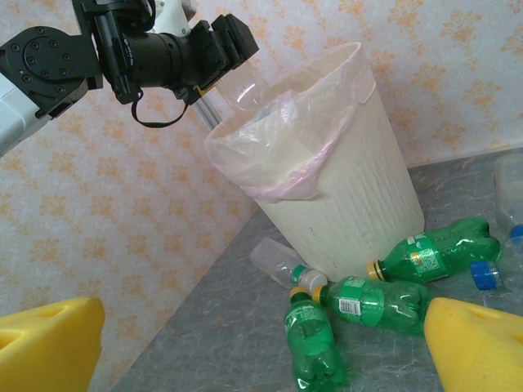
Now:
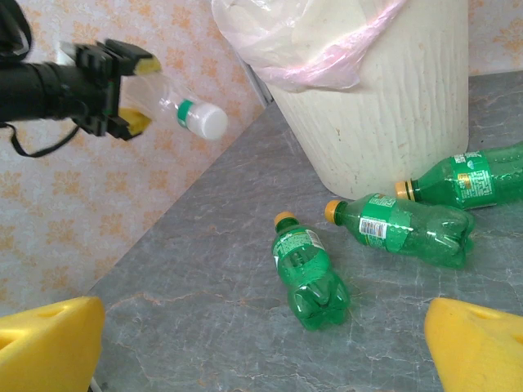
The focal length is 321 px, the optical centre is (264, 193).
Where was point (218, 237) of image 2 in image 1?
[225, 328]
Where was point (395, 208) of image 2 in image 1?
[364, 288]
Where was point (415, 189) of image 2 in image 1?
[382, 269]
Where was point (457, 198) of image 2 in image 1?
[415, 274]
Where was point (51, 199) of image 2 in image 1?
hidden
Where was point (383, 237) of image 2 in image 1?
[359, 314]
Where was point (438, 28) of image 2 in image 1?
[368, 150]
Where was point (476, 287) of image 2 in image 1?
hidden
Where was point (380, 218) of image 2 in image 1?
[354, 297]
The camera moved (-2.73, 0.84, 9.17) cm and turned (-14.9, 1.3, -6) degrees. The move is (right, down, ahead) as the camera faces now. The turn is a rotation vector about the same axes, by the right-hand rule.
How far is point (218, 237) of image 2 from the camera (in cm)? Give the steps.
Same point in image 1: (225, 328)
Lens distortion: small
With the camera's turn undone = (225, 328) rotated by (14.9, -1.3, 6) degrees = (212, 233)
Parallax in x = 212 - 218 = -6 px, too small to triangulate
Depth by eye: about 53.6 cm
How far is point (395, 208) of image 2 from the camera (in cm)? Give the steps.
Same point in image 1: (364, 288)
Lens distortion: small
With the camera's turn undone = (364, 288) rotated by (14.9, -1.3, 6) degrees = (346, 211)
Parallax in x = 346 - 395 = -49 px
Pixels from centre = 346 - 264 = 82 px
Depth = (focal length * move right - pixels from centre * move ahead) / parallax = (321 * (-2.73) - 82 * 9.17) / (-49) = (-876.33 - 751.94) / (-49) = -1628.27 / (-49) = 33.2 cm
